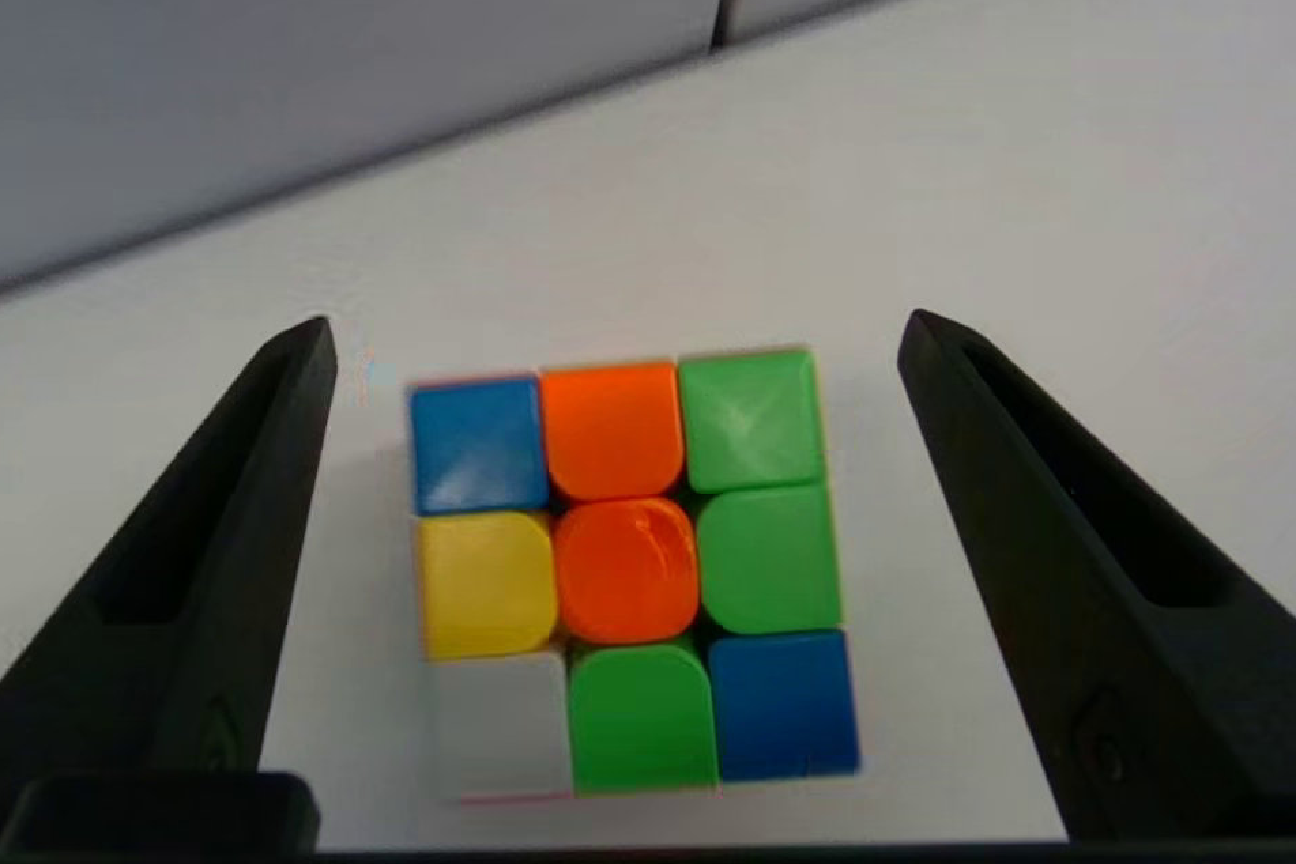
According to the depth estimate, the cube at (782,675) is 11 cm from the camera.
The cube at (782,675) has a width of 2 cm.
